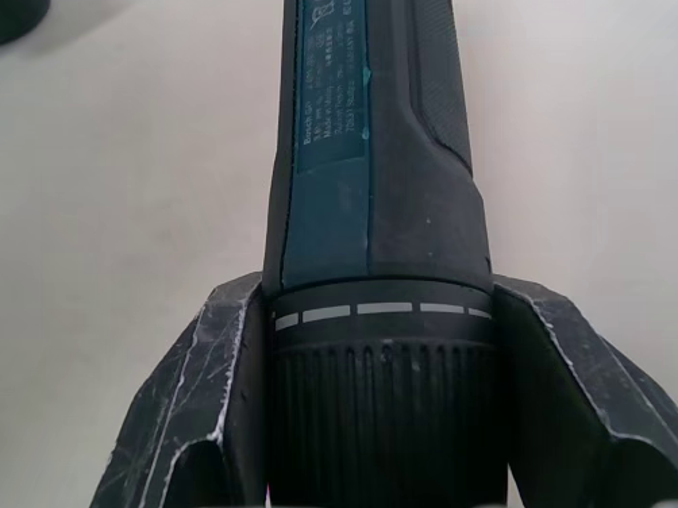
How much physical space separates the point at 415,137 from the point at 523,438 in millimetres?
46

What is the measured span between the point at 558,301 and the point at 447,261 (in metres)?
0.017

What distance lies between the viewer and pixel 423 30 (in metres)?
0.092

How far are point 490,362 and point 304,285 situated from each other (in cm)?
2.9

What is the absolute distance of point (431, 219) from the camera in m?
0.077

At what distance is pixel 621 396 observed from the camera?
0.198 feet

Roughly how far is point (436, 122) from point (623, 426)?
0.168 feet

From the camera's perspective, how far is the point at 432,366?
70 mm

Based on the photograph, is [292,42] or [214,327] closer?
[214,327]

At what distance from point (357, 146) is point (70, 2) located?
204 millimetres

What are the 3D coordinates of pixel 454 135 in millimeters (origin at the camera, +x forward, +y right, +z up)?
(87, 20, 20)

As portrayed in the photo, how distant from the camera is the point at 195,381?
0.063 meters

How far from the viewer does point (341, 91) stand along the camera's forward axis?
8.5 cm

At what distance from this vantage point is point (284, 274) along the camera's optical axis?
78 mm

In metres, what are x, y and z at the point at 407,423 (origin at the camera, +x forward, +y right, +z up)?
(0.069, 0.009, -0.022)

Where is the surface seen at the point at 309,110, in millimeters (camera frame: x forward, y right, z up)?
(86, -4, 23)

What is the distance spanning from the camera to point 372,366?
70 millimetres

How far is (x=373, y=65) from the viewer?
0.280 feet

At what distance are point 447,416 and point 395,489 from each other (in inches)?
0.45

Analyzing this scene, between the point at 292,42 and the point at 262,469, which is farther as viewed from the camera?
the point at 292,42
